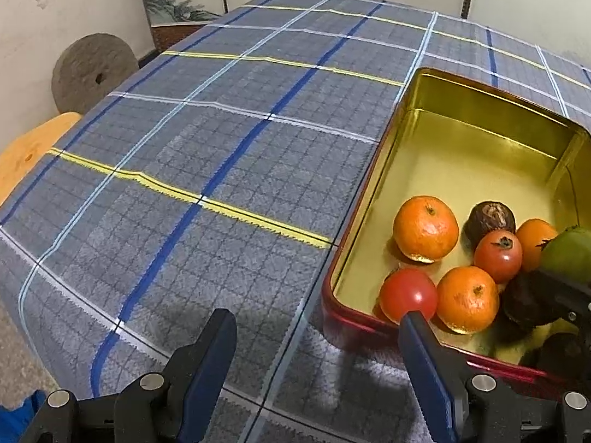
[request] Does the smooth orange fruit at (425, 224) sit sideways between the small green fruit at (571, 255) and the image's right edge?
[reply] no
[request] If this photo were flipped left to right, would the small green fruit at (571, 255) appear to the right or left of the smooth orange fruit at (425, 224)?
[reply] left
